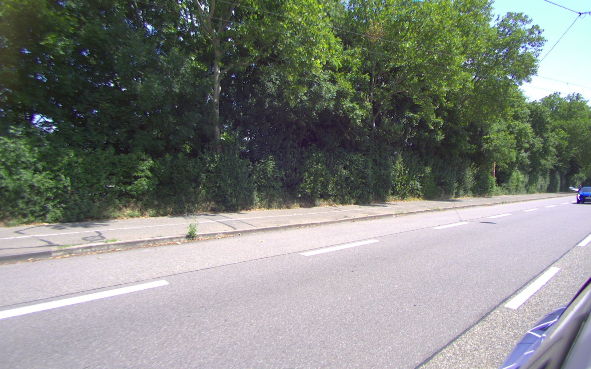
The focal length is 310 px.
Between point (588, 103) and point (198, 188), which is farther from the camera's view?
point (588, 103)

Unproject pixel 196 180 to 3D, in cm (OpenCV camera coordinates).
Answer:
(-386, -2, 1241)

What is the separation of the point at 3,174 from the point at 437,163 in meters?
26.8

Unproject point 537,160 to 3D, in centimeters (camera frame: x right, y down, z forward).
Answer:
(3710, -301, 4616)

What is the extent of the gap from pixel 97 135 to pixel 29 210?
2.95 meters

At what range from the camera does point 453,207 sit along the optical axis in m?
19.1

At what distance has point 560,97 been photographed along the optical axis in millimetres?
56548

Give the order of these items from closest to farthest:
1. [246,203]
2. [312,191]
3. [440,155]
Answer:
1. [246,203]
2. [312,191]
3. [440,155]

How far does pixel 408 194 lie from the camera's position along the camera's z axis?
2275cm

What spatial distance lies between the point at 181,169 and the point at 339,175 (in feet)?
29.9

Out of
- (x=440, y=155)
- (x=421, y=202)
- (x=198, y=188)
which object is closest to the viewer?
(x=198, y=188)

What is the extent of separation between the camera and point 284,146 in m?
15.5

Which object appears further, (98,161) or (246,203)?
(246,203)

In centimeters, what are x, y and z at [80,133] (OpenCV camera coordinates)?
(-712, -153, 1031)

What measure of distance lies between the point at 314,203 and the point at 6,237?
12.1 meters

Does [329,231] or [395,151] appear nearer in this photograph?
[329,231]

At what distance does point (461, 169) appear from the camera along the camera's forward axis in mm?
28559

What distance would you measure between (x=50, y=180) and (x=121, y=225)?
8.61ft

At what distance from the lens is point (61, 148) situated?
9886mm

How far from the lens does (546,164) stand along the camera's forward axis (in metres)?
47.4

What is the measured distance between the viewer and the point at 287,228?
33.9 feet

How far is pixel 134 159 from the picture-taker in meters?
10.9

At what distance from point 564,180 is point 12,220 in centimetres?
8051
